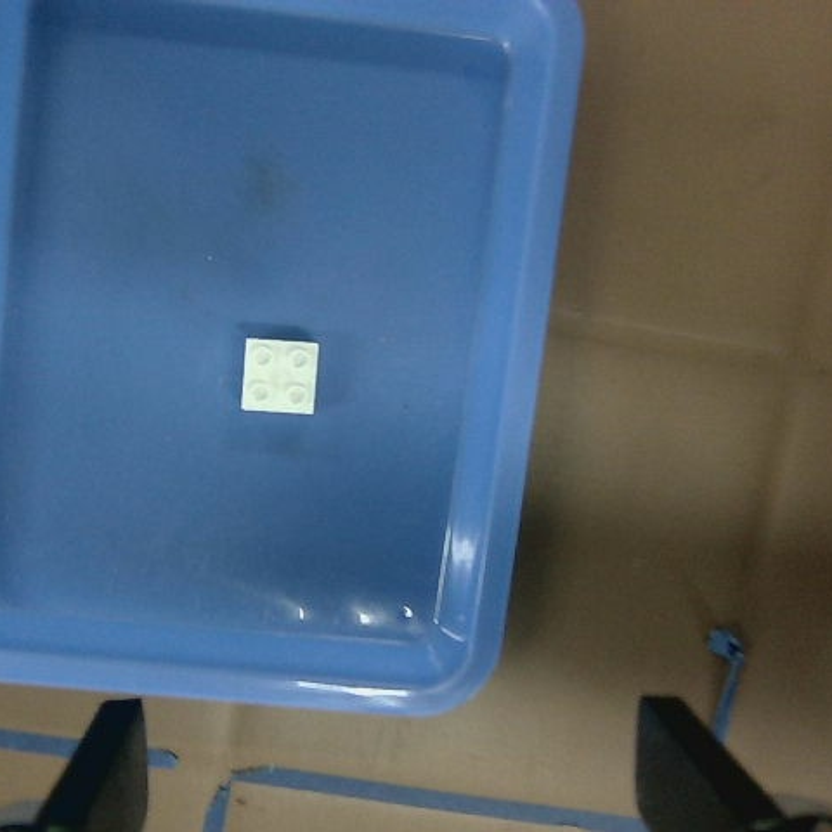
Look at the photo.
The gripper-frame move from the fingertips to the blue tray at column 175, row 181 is 9 centimetres to the left, 15 centimetres up and 23 centimetres forward.
